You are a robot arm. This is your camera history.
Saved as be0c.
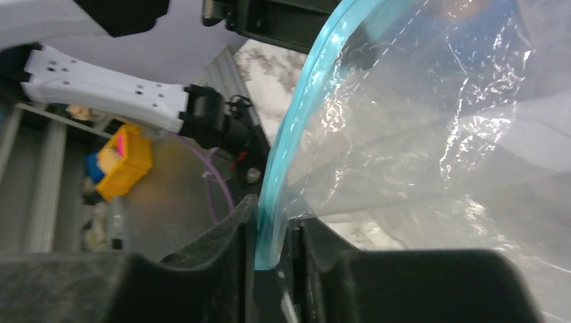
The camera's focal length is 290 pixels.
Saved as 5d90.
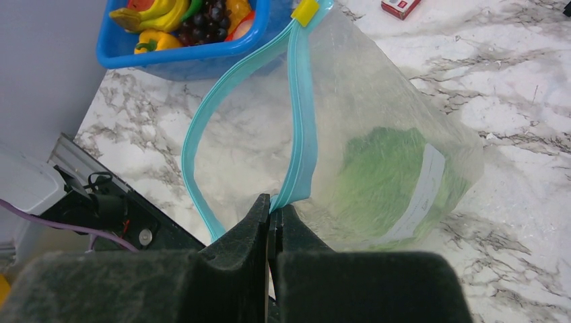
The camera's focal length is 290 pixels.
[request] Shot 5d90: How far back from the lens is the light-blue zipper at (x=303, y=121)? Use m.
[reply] around 0.134 m
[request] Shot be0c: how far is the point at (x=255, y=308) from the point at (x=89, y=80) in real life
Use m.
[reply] around 0.402 m
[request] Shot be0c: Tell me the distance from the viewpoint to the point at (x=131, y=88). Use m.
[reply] around 0.422 m
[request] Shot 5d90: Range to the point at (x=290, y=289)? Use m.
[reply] around 0.032 m
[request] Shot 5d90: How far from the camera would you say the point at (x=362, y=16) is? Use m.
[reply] around 0.425 m
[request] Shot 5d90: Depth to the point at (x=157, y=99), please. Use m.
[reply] around 0.567 m
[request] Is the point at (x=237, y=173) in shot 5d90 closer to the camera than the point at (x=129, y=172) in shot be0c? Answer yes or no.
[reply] yes
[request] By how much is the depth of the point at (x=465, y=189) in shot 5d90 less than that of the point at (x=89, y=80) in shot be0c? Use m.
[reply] 0.069 m
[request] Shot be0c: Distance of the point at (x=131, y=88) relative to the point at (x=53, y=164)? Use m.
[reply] around 2.261 m
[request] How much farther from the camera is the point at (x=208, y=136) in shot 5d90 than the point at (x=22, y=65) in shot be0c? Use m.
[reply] 0.143 m
